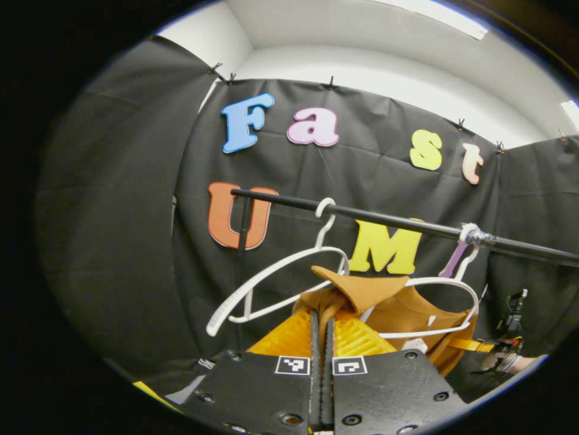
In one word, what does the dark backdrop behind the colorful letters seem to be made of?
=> Fabric
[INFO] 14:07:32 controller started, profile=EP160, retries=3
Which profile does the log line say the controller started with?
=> Profile EP160
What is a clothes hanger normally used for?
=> It is used for hanging up clothes so they stay neat.
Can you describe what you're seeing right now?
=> I see my gripper holding a brown garment by white hangers under a dark rail, with colorful letters on a black curtain behind.
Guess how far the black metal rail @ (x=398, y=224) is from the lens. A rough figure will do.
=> 22 centimetres.
